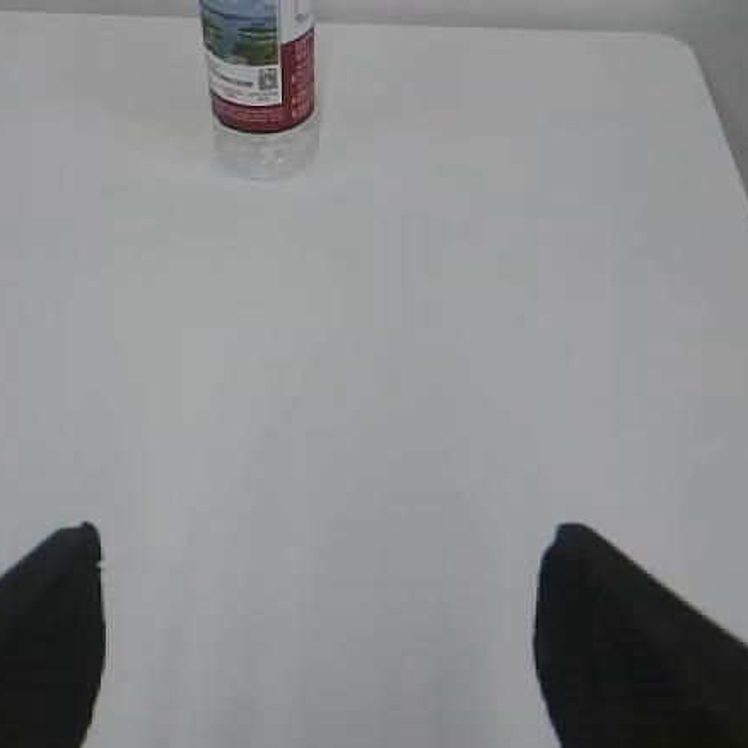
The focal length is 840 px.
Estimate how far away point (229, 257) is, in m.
0.47
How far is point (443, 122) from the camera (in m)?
0.55
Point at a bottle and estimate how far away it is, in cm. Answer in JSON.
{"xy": [260, 41], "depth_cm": 43.9}
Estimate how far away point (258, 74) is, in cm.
45.4
